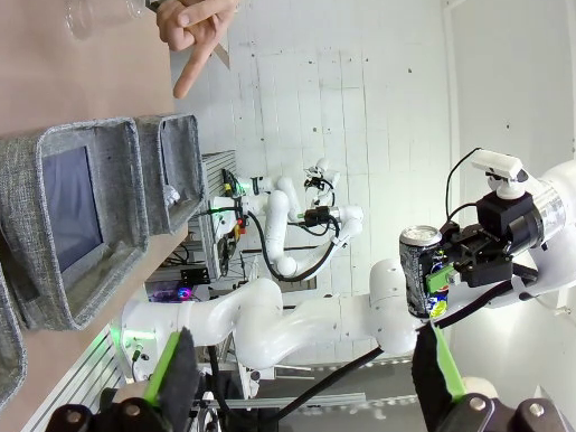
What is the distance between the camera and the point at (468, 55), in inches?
Approximately 113.9 in.

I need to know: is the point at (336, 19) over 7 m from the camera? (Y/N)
N

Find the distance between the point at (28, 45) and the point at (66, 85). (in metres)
I get 0.106 m.

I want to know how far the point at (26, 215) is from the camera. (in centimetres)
Close to 33.5 cm.

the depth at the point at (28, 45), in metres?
0.414 m from the camera.

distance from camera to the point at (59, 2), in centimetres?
About 47.6 cm.

